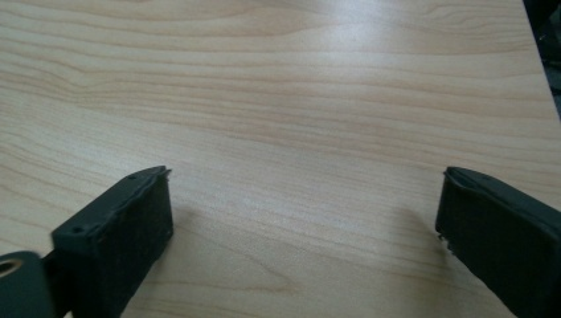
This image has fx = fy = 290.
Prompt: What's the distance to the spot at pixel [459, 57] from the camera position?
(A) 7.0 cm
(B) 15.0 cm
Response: B

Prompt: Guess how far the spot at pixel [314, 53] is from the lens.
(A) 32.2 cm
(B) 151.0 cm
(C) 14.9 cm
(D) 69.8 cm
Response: C

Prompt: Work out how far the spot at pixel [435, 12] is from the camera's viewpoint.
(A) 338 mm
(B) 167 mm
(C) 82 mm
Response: B

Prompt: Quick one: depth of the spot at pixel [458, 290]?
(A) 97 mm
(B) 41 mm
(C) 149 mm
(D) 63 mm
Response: A

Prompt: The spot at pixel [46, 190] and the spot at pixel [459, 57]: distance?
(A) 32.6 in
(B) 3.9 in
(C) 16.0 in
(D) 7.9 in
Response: D

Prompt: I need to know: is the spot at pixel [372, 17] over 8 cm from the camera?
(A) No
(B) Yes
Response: B

